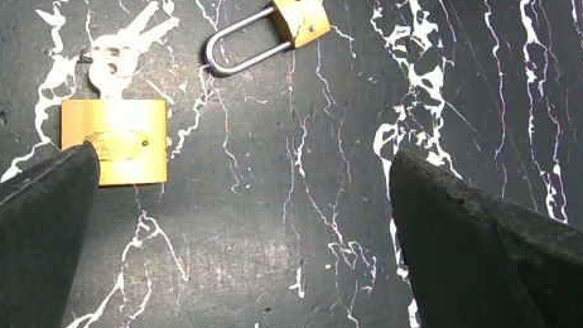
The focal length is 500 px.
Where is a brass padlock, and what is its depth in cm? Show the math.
Position in the image: (126, 135)
Edge pixels: (62, 141), (165, 141)
Span in pixels = 165 − 62 = 103 px
True span ≈ 4.6 cm
Depth = focal length × true span / span in pixels = 500 × 4.6 / 103 = 22.3 cm
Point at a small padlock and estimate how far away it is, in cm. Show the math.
Position in the image: (298, 15)
Edge pixels: (255, 14), (274, 54)
Span in pixels = √((274 − 255)² + (54 − 14)²) = 44 px
True span ≈ 2.4 cm
Depth = focal length × true span / span in pixels = 500 × 2.4 / 44 = 27.3 cm
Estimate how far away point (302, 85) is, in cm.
28.0
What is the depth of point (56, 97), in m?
0.233
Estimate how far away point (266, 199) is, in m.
0.266
